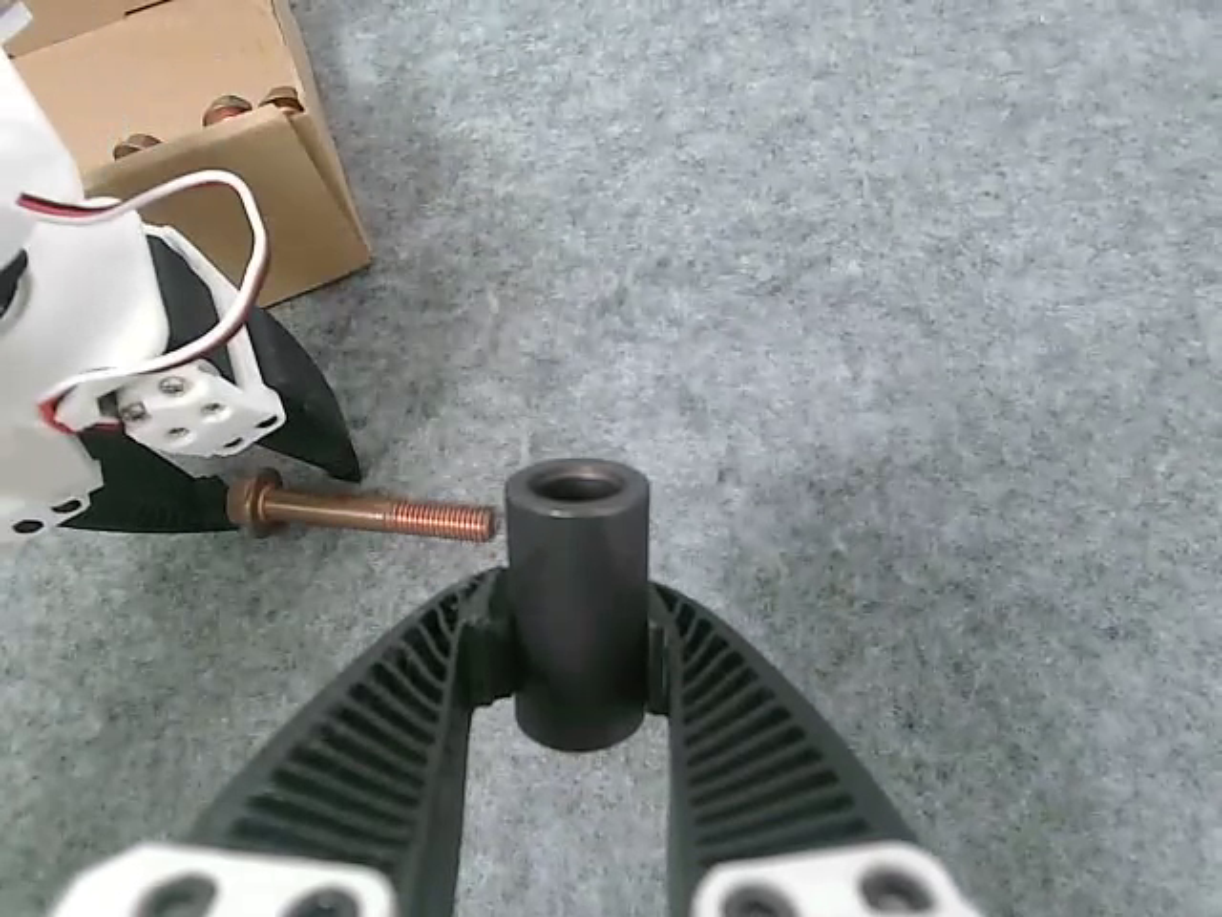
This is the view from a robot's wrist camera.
Q1. I'm wondering whether the dark sleeve is less wide than 3 cm. Write 1 for yes and 0 for no.
A1. 1

Q2. Report the longest visible dimension of the dark sleeve.
A2. 4.3 cm.

